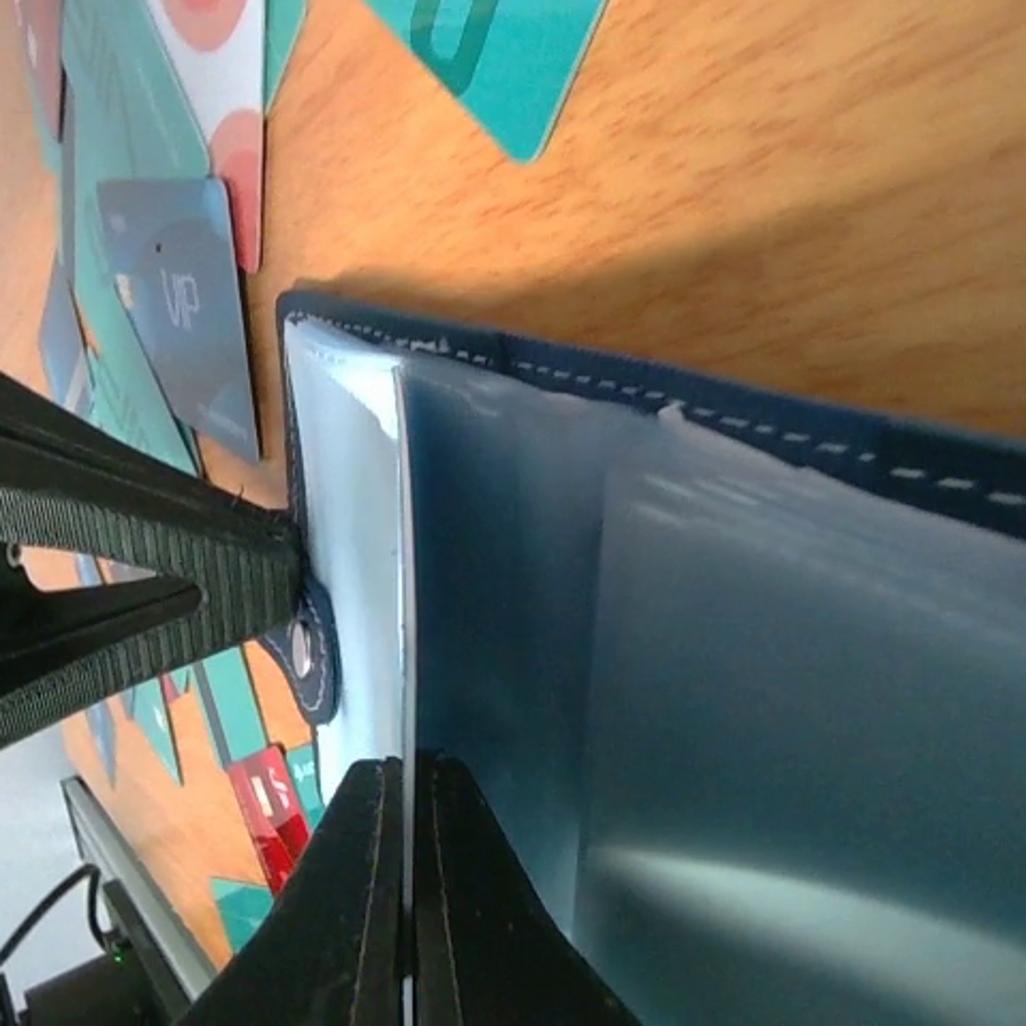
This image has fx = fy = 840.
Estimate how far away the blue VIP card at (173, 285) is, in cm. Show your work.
True span: about 5.3 cm
Edge pixels: (160, 181), (191, 427)
Span in pixels = sqrt((191 - 160)^2 + (427 - 181)^2) = 248 px
Depth = focal length * true span / span in pixels = 840 * 5.3 / 248 = 18.0 cm
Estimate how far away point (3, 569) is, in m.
0.16
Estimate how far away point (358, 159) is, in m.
0.11
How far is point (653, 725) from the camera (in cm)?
7.4
